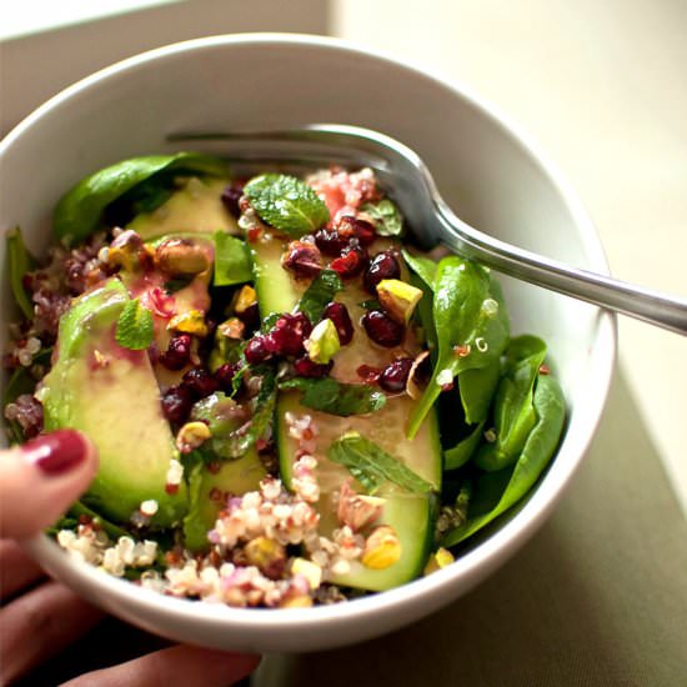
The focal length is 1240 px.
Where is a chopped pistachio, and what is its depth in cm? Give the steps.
Location: (399, 299)
Edge pixels: (384, 279), (411, 316)
Apparent size = sqrt((411 - 384)^2 + (316 - 279)^2) = 46 px
Physical size ≈ 1.2 cm
Depth = focal length * physical size / apparent size = 1240 * 1.2 / 46 = 32.3 cm
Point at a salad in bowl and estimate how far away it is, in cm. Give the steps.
Location: (269, 382)
Edge pixels: (14, 292), (538, 472)
Apparent size = sqrt((538 - 14)^2 + (472 - 292)^2) = 554 px
Physical size ≈ 13.8 cm
Depth = focal length * physical size / apparent size = 1240 * 13.8 / 554 = 30.9 cm
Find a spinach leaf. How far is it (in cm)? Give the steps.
Location: (464, 331)
Edge pixels: (411, 437), (476, 264)
Apparent size = sqrt((476 - 411)^2 + (437 - 264)^2) = 185 px
Physical size ≈ 4.7 cm
Depth = focal length * physical size / apparent size = 1240 * 4.7 / 185 = 31.5 cm
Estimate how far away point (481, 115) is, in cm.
34.5
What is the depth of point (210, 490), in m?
0.298
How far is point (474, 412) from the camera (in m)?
0.312
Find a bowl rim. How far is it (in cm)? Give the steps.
Location: (505, 532)
Edge pixels: (365, 48), (365, 617)
Apparent size = 617 - 48 = 569 px
Physical size ≈ 12.6 cm
Depth = focal length * physical size / apparent size = 1240 * 12.6 / 569 = 27.5 cm
